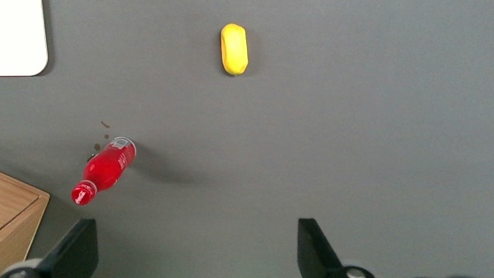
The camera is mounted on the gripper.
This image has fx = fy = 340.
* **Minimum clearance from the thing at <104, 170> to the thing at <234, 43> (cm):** 21.1
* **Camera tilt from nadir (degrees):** 18
